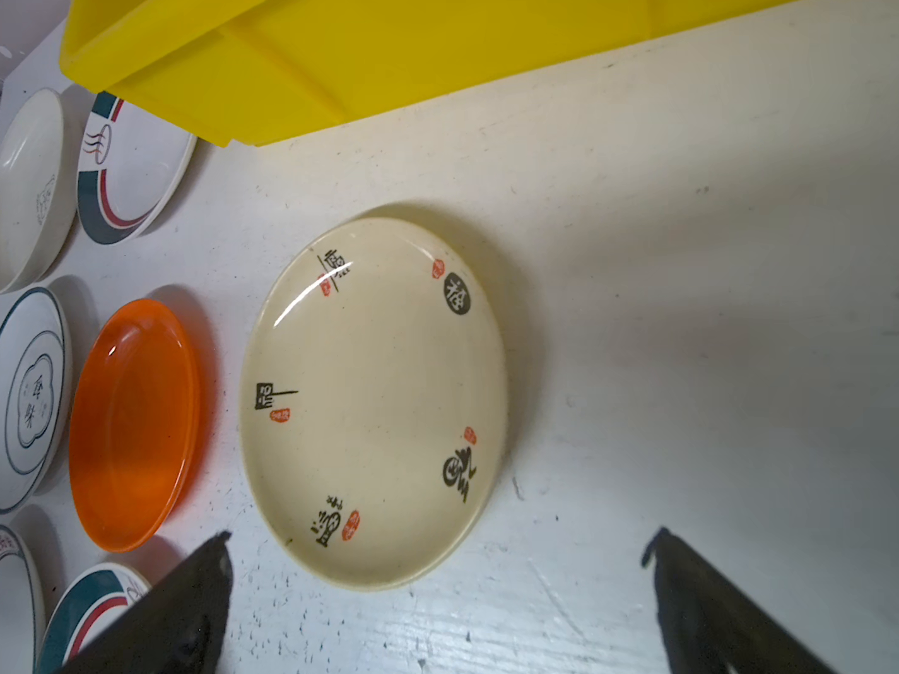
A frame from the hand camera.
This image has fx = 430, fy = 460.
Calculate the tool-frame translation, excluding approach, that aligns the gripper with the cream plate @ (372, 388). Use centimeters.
3 cm left; 4 cm down
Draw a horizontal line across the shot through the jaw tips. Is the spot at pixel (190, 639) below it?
yes
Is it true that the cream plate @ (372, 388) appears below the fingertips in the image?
no
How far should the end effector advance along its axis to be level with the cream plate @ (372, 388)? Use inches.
4 in
